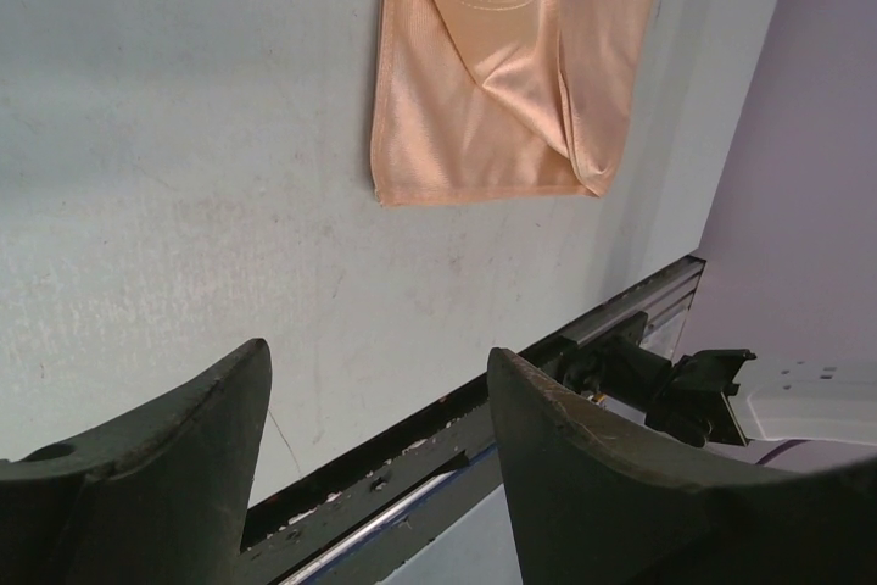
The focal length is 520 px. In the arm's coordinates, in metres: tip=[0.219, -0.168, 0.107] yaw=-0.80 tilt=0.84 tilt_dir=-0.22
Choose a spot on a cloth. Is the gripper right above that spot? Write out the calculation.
Cloth: at (507, 72)
Spot straight below the gripper: (210, 259)
Offset right in the image ~ 0.194 m
Offset up in the image ~ 0.063 m
Image right, in the arm's axes = (cos(yaw), sin(yaw)) = (cos(-0.80), sin(-0.80)) = (0.697, -0.717)
Image up, in the arm's axes = (-sin(yaw), cos(yaw)) = (0.717, 0.697)
Move = offset right * image right + offset up * image up = 0.194 * (0.697, -0.717) + 0.063 * (0.717, 0.697) = (0.180, -0.095) m
New position = tip + move = (0.219, -0.168) + (0.180, -0.095) = (0.399, -0.263) m
Length of the move = sqrt(0.180**2 + (-0.095)**2) = 0.204 m
Lined up (within 0.02 m)? 0.204 >= 0.02, so no
